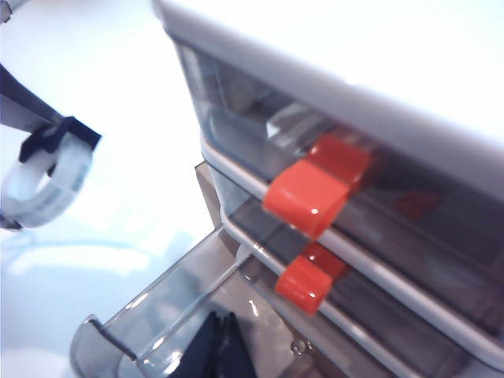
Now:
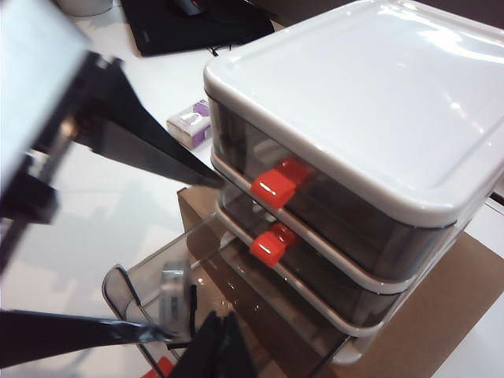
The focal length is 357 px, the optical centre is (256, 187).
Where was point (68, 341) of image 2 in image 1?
moved
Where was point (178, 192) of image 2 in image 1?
[196, 167]
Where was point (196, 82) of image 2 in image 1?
hidden
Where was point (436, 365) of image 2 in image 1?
out of view
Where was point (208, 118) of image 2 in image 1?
hidden
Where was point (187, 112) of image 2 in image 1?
hidden
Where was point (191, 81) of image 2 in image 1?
hidden
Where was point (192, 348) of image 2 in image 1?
on the gripper
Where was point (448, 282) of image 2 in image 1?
out of view
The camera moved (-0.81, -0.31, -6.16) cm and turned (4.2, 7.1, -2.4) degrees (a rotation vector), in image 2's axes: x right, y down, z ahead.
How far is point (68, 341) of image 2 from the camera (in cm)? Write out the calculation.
Match in image 1: it moved, so can't triangulate
Estimated depth ≈ 14.3 cm
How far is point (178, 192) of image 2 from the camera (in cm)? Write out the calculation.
Match in image 1: (196, 167)
Lens distortion: small
Without the rotation = (196, 167) rotated by (-4.2, -7.1, 2.4) degrees = (150, 190)
Disparity in x = 150 - 178 = -28 px
Pixels from centre = 150 - 256 = -106 px
Depth = (focal length · move right - pixels from centre · move ahead) / disparity = (357 · (-0.81) - (-106) · (-6.16)) / (-28) = (-289.17 - 652.96) / (-28) = -942.13 / (-28) = 33.6 cm
